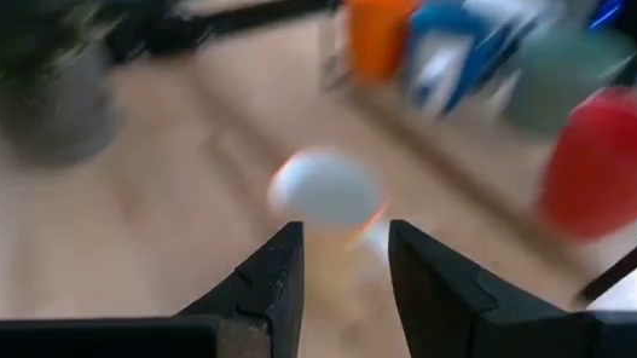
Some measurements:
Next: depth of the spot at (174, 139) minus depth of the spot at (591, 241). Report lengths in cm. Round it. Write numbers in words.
thirteen centimetres

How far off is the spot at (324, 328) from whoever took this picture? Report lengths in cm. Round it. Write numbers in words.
thirty-three centimetres

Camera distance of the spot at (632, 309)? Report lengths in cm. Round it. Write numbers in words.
thirty-five centimetres

